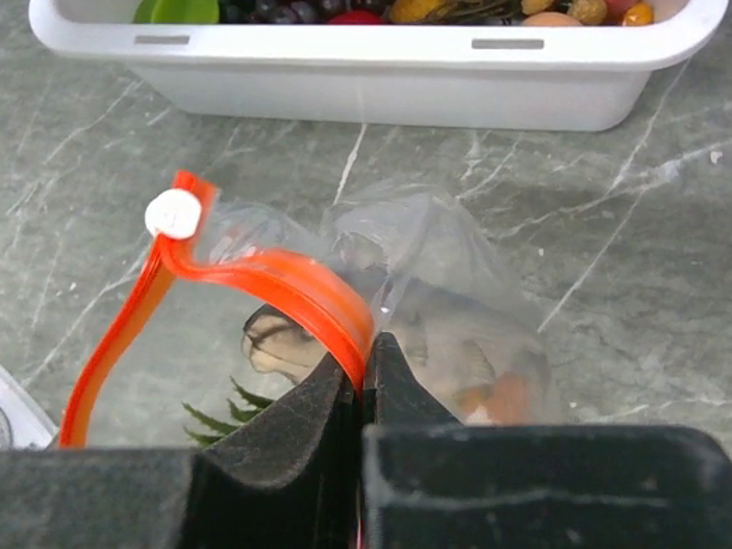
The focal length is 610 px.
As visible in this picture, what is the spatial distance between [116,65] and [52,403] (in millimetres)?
306

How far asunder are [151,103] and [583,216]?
1.254 feet

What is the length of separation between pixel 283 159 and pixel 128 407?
23.0 cm

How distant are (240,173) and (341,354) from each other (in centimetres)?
41.0

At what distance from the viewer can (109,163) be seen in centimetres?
54.1

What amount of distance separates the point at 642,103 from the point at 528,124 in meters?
0.09

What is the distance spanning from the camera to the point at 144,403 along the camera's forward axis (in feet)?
1.57

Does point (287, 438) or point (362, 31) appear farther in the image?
point (362, 31)

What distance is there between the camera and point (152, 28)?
14.82 inches

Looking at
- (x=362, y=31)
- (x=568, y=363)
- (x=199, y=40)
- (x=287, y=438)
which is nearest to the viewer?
(x=287, y=438)

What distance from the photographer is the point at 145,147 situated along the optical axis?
0.54 metres

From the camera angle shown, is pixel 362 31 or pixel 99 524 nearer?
pixel 99 524

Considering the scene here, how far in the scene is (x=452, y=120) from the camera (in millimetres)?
450

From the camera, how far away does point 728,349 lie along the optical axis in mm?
386

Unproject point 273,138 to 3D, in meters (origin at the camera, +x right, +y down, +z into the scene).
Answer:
(-0.076, -0.113, 0.509)

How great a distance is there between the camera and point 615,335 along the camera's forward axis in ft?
1.33

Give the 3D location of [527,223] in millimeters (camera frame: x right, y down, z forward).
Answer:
(118, -37, 440)

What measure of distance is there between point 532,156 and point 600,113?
6.2 cm

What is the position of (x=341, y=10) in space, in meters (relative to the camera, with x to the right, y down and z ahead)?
(-0.018, -0.197, 0.453)

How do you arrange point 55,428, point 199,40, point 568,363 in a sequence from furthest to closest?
1. point 55,428
2. point 568,363
3. point 199,40

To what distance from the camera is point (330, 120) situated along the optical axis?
19.06 inches

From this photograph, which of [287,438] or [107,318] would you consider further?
[107,318]

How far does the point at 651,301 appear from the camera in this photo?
405mm
